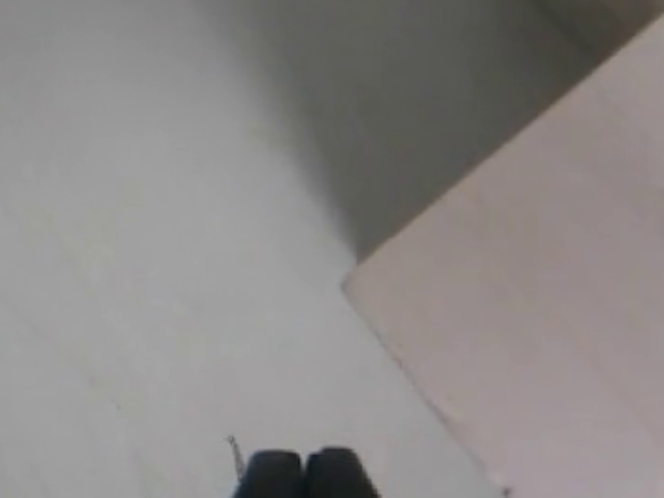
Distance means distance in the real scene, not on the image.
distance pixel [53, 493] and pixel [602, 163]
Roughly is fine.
14 cm.
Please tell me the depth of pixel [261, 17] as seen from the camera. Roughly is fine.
21 cm.
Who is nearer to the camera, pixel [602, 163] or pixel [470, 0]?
Pixel [602, 163].
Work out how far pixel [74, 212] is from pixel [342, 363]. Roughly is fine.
7 cm.
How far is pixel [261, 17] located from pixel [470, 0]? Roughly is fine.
5 cm.
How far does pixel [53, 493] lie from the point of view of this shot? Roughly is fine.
20 cm.
